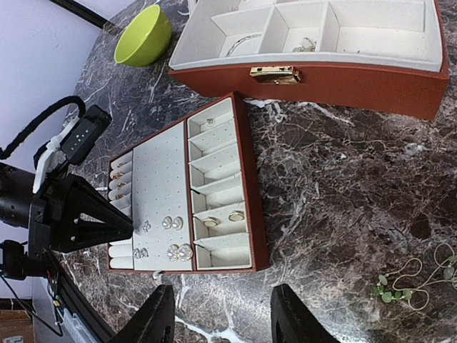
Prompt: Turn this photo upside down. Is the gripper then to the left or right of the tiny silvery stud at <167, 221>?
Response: left

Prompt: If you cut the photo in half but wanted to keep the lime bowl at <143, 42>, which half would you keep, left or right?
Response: left

